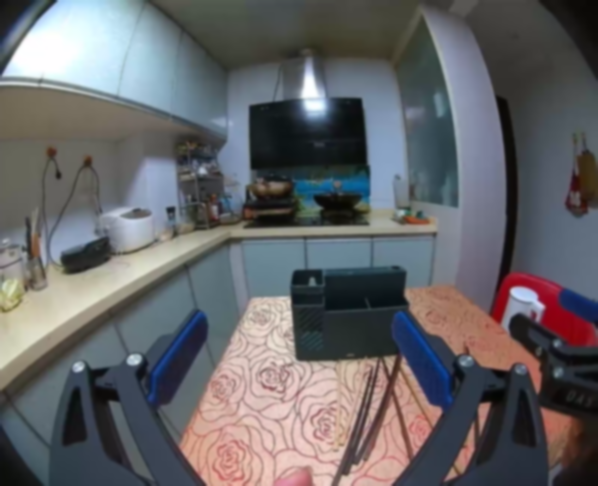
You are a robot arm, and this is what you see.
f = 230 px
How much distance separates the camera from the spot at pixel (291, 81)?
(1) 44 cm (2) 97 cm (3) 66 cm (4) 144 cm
4

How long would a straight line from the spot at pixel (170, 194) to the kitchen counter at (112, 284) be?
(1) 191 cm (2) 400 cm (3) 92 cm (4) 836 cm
3

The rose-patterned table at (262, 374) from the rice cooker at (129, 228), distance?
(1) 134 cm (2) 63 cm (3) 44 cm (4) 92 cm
4

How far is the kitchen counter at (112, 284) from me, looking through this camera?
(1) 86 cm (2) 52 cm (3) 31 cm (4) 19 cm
2

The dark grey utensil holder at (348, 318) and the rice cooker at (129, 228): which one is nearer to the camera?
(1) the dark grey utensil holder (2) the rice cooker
1

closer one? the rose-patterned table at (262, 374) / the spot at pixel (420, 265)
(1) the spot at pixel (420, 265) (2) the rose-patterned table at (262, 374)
2

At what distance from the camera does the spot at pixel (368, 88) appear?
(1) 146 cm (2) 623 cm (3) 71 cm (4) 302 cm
1

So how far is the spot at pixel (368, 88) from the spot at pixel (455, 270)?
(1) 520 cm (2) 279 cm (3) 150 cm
3

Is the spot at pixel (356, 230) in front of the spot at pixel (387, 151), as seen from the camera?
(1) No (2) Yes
2

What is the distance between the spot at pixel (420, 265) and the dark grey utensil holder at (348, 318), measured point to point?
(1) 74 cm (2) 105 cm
2

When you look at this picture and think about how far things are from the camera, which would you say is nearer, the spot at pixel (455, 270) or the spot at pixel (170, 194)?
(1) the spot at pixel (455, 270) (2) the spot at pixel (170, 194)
1

